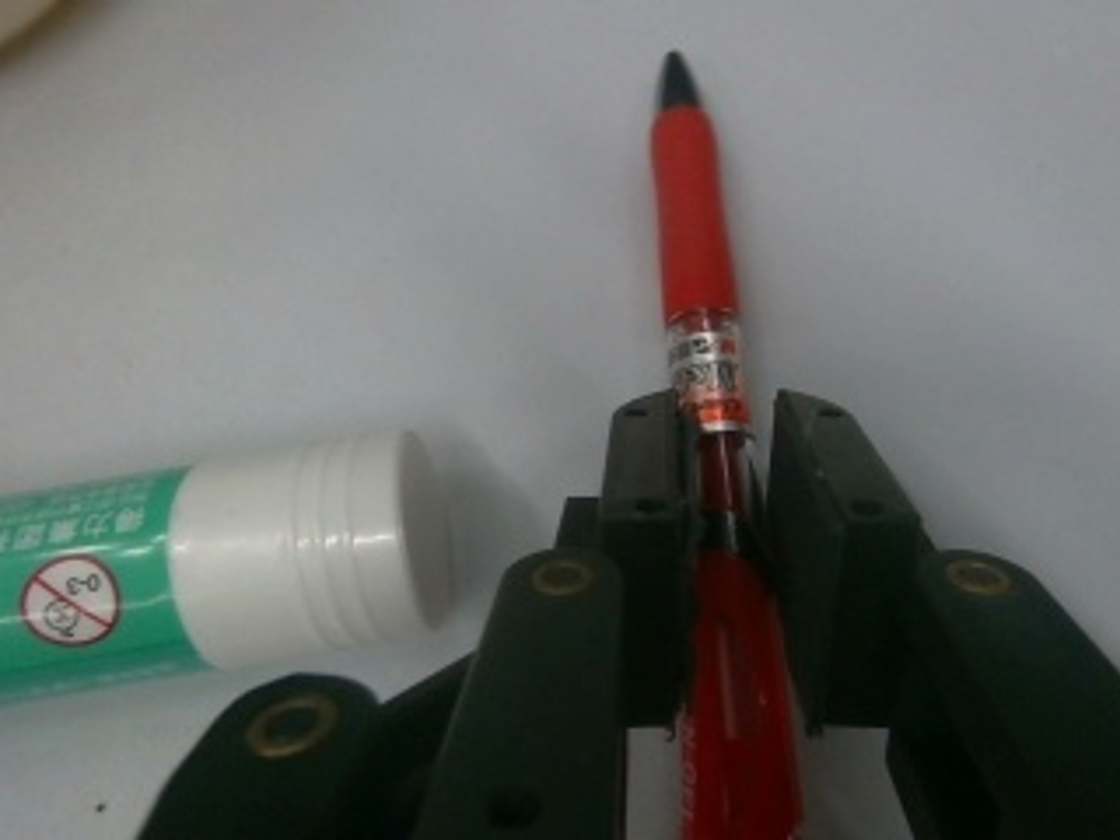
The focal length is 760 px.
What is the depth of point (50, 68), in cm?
13.9
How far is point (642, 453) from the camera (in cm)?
8.2
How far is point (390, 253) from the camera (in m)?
0.126
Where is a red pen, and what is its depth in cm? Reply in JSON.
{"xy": [694, 225], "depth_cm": 11.5}
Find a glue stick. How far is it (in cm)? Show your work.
Pixel: (173, 568)
Opposite edges: (156, 473), (185, 667)
Apparent span = √((185 − 156)² + (667 − 473)²) = 196 px
Real span ≈ 2.2 cm
Distance from the camera = focal length × real span / apparent span = 760 × 2.2 / 196 = 8.5 cm
